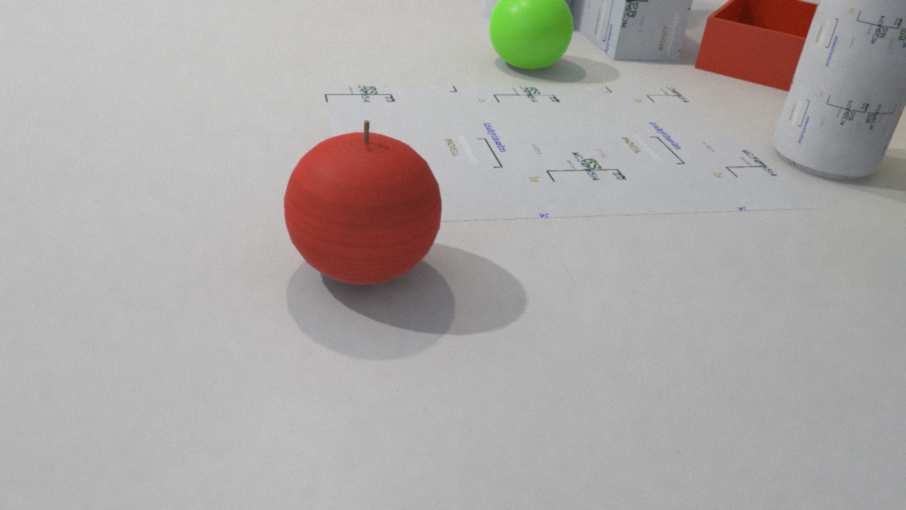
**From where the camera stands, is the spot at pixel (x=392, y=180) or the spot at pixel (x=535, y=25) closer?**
the spot at pixel (x=392, y=180)

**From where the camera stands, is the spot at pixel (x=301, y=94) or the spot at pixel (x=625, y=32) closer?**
the spot at pixel (x=301, y=94)

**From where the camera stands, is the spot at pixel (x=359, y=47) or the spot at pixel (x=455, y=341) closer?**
the spot at pixel (x=455, y=341)

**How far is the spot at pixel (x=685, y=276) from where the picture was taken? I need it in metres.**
0.426m

